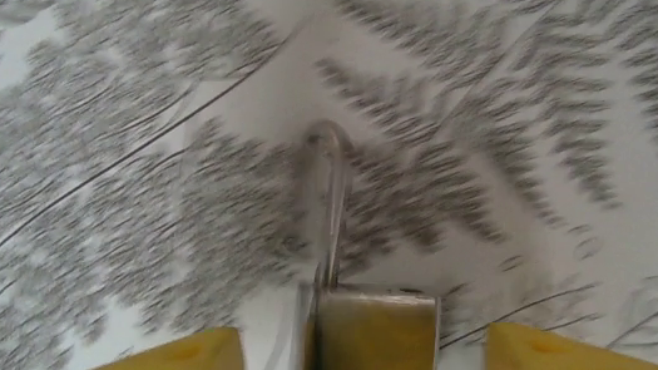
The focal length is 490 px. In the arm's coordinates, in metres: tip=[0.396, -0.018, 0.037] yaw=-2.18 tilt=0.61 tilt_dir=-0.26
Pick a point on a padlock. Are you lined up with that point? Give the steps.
Padlock: at (367, 356)
Where the gripper would land, going straight down: (370, 341)
Gap right in the picture ≈ 0.000 m
Gap up in the picture ≈ -0.004 m
Picture right, in the arm's axes = (cos(yaw), sin(yaw)) = (cos(-2.18), sin(-2.18)) = (-0.572, -0.820)
Picture up, in the arm's axes = (-sin(yaw), cos(yaw)) = (0.820, -0.572)
Move = gap right · picture right + gap up · picture up = 0.000 · (-0.572, -0.820) + (-0.004) · (0.820, -0.572) = (-0.003, 0.002) m
Goal = tip + move = (0.396, -0.018) + (-0.003, 0.002) = (0.393, -0.016) m
Distance to move = √((-0.003)² + 0.002²) = 0.004 m
Lined up (within 0.02 m)? 0.004 < 0.02, so yes
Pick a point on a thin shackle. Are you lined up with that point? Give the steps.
Thin shackle: at (330, 200)
Where the gripper would land, going straight down: (370, 341)
Gap right in the picture ≈ -0.012 m
Gap up in the picture ≈ 0.029 m
Picture right, in the arm's axes = (cos(yaw), sin(yaw)) = (cos(-2.18), sin(-2.18)) = (-0.572, -0.820)
Picture up, in the arm's axes = (-sin(yaw), cos(yaw)) = (0.820, -0.572)
Move = gap right · picture right + gap up · picture up = -0.012 · (-0.572, -0.820) + 0.029 · (0.820, -0.572) = (0.031, -0.007) m
Goal = tip + move = (0.396, -0.018) + (0.031, -0.007) = (0.427, -0.025) m
Distance to move = √(0.031² + (-0.007)²) = 0.032 m
Lined up (within 0.02 m)? 0.032 ≥ 0.02, so no
